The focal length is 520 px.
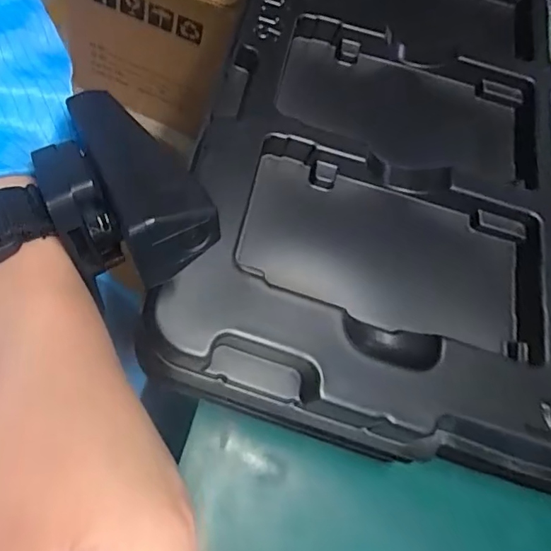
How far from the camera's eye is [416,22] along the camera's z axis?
13.43 inches

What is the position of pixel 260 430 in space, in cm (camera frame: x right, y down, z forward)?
(-1.1, 6.6, 25.2)

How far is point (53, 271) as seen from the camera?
147mm

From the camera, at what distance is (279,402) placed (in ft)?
0.73

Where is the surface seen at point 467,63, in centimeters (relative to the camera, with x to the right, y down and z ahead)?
(10.5, -12.3, 29.7)

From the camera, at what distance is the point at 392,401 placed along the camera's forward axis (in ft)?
0.72

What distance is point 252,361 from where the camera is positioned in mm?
223

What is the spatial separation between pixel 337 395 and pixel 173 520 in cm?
8.5

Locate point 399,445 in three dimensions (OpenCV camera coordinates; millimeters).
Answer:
(45, 63, 233)

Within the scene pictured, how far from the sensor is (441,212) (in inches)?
10.75

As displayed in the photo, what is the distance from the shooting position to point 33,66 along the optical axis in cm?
18.0

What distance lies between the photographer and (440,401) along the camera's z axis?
0.22m

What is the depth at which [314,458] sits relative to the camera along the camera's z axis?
254mm
